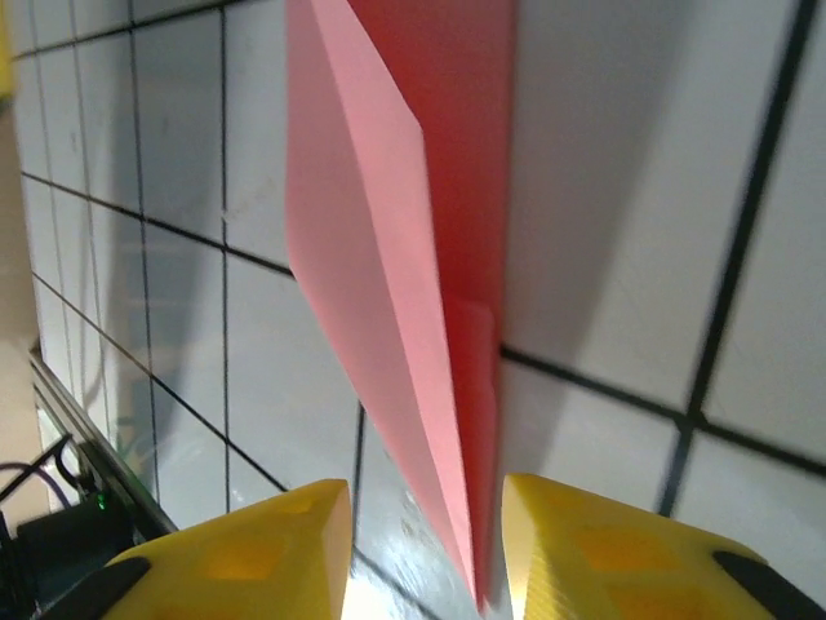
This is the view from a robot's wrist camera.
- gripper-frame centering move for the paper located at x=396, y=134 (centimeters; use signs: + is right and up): -0.7, 5.3
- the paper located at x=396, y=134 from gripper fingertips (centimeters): 10.4
